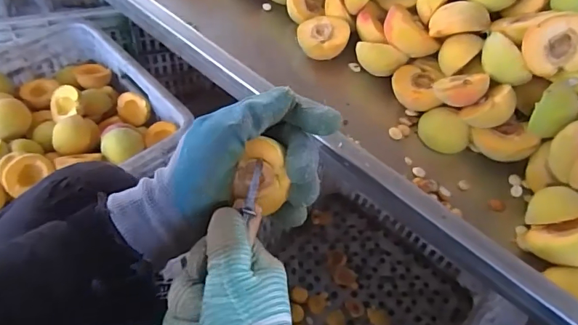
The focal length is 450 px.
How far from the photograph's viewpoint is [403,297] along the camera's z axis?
31.48 inches

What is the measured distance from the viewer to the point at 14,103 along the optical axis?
68.9 centimetres

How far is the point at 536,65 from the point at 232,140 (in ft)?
1.035

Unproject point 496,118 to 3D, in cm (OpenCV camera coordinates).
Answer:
(20.9, -4.5, 45.9)

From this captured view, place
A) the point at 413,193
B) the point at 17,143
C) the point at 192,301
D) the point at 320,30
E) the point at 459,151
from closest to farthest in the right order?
1. the point at 192,301
2. the point at 413,193
3. the point at 459,151
4. the point at 320,30
5. the point at 17,143

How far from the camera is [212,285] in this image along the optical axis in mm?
273

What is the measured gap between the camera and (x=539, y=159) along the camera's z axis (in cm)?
45.2

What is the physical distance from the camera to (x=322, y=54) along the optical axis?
1.804 ft

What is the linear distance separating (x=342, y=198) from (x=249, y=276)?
64.9 centimetres

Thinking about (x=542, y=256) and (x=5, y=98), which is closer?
(x=542, y=256)

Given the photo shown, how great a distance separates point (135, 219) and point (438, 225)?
239 mm

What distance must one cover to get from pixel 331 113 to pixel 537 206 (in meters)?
0.234

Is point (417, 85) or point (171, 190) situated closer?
point (171, 190)

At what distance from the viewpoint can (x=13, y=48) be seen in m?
0.733

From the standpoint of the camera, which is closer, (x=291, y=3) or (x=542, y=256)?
(x=542, y=256)

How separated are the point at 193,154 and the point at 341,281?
1.842 feet

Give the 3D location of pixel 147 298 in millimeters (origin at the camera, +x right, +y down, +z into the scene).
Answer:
(-103, 98, 336)

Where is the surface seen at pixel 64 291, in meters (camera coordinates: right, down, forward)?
(-0.151, 0.086, 0.307)

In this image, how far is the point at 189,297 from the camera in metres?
0.285

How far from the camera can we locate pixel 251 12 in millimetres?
639

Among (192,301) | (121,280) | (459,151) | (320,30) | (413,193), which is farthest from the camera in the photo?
(320,30)

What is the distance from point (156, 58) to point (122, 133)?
1.089ft

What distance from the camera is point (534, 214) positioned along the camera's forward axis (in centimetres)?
42.0
